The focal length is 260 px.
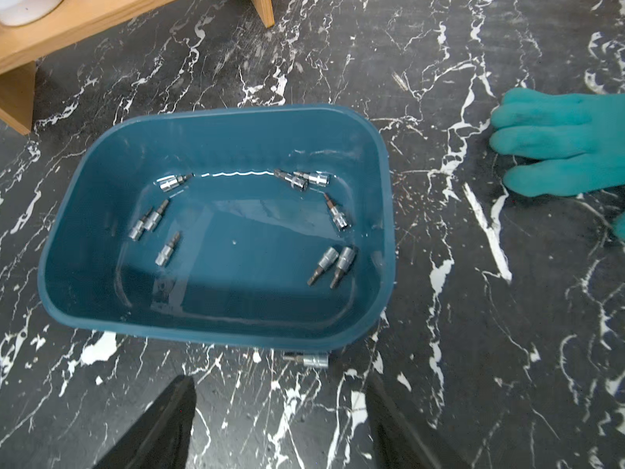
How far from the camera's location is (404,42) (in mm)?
319

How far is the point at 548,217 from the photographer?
23.4 cm

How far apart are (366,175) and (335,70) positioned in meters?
0.17

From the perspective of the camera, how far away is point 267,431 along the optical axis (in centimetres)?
18.3

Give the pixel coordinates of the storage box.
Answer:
[200,331]

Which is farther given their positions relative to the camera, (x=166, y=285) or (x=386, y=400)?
(x=166, y=285)

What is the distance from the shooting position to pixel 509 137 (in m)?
0.23

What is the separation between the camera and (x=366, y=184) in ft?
0.69

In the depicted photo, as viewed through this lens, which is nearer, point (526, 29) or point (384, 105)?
point (384, 105)

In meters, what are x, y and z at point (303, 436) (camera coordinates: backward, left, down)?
(-0.182, 0.008, 0.131)

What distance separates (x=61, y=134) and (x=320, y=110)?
351mm

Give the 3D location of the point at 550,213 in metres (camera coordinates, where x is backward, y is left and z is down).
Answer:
(-0.235, -0.187, -0.015)

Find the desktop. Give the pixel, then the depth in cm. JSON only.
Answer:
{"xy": [525, 325], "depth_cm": 20.5}

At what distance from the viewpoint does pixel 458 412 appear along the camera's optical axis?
18.6 centimetres

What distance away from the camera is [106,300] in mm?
201

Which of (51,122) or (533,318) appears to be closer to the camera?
(533,318)

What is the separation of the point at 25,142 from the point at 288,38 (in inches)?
14.62

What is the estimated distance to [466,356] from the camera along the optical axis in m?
0.20

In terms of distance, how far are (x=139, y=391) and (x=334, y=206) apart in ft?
0.70
